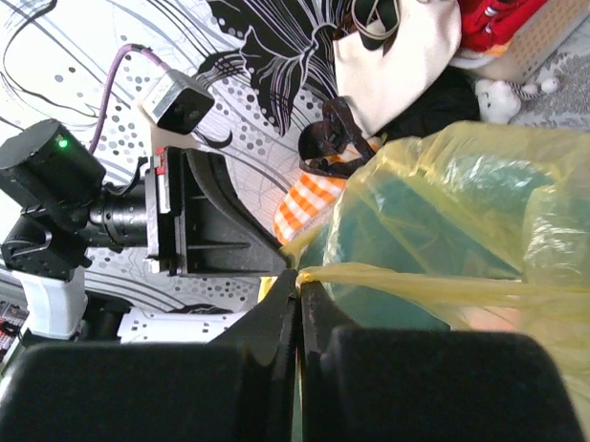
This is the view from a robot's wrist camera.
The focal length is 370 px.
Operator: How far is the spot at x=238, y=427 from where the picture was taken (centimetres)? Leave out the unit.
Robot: 3.5
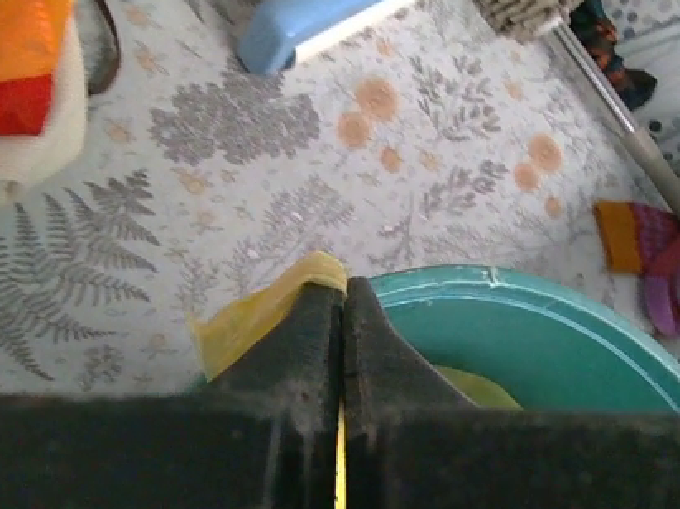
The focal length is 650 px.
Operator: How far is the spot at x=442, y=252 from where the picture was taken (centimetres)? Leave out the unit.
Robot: 52.9
